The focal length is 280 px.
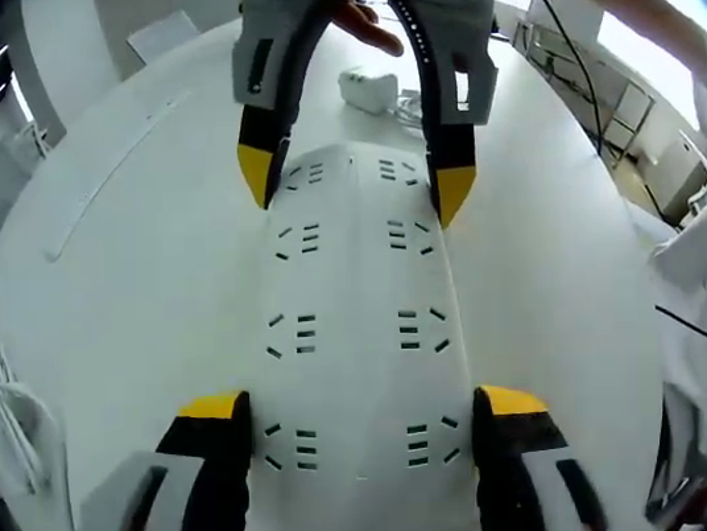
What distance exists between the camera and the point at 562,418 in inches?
4.02

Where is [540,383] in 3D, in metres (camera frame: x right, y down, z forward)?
(0.099, 0.063, 0.114)

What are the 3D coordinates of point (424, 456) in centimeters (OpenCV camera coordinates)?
(2.5, 6.8, 8.0)

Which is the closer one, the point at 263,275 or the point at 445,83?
the point at 445,83

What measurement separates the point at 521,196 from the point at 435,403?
6.56 inches

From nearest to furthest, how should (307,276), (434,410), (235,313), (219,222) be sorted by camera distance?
(434,410), (307,276), (235,313), (219,222)

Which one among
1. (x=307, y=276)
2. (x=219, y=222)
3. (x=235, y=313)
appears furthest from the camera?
(x=219, y=222)

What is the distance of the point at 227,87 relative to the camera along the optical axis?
0.975ft

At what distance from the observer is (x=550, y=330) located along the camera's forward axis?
12.8cm

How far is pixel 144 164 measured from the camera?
0.727ft

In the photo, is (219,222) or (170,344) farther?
(219,222)

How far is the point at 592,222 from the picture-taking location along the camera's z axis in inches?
6.59

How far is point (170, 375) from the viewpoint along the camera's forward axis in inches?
4.78

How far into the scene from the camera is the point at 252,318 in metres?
0.139

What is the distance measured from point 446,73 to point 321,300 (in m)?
0.109

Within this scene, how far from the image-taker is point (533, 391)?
0.369ft

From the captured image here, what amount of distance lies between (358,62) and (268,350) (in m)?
0.381

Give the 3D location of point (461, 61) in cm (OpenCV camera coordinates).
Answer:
(4.4, -8.4, 8.6)

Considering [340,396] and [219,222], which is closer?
[340,396]

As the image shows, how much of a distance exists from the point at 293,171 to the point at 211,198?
0.075 metres

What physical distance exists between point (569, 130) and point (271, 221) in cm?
36.5

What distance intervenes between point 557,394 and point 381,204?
5.59 inches

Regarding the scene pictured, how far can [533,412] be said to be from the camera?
2.86 inches
